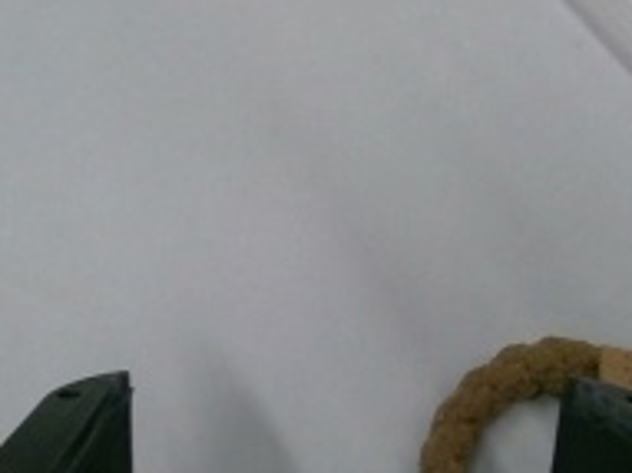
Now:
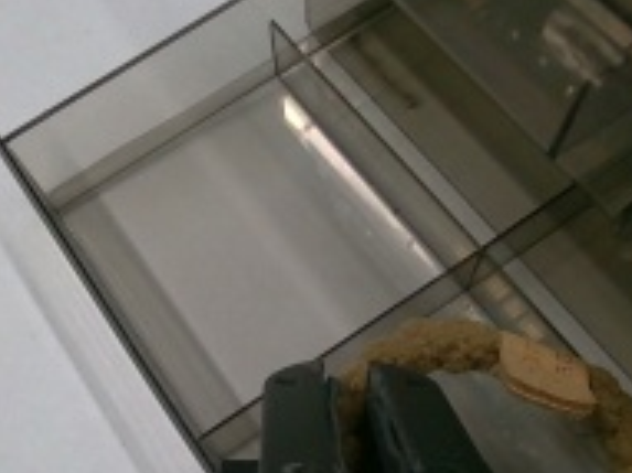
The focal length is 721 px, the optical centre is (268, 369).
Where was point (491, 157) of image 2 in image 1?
out of view
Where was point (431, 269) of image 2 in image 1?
out of view
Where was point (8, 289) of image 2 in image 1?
[540, 1]
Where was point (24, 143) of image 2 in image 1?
out of view
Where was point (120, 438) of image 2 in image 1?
out of view
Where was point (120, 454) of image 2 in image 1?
out of view
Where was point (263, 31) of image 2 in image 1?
out of view
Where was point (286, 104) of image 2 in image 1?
out of view
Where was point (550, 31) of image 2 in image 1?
out of view
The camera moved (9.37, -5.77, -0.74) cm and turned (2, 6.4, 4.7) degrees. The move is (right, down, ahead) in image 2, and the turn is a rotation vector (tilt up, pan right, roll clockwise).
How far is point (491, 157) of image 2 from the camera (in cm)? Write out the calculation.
Same point in image 1: out of view, so can't triangulate
Depth by eye ≈ 16.7 cm
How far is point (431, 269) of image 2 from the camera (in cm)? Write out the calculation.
Same point in image 1: out of view, so can't triangulate
Depth by eye ≈ 16.0 cm
